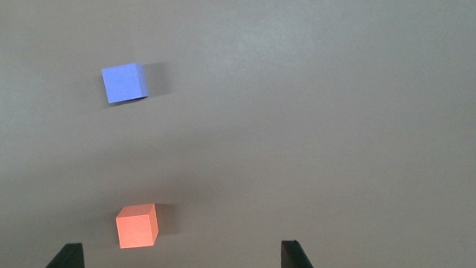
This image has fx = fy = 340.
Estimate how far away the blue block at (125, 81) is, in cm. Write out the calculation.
True size ~ 6.9 cm
Endpoints: (105, 86), (144, 78)
Size in the image = sqrt((144 - 105)**2 + (86 - 78)**2) = 40 px
Distance = focal length * true size / size in the image = 340 * 6.9 / 40 = 58.6 cm
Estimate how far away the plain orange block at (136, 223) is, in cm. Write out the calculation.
True size ~ 7.6 cm
Endpoints: (135, 206), (139, 246)
Size in the image = sqrt((139 - 135)**2 + (246 - 206)**2) = 40 px
Distance = focal length * true size / size in the image = 340 * 7.6 / 40 = 64.6 cm
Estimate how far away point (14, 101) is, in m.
0.65
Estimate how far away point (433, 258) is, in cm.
66.8
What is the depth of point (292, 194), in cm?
65.8
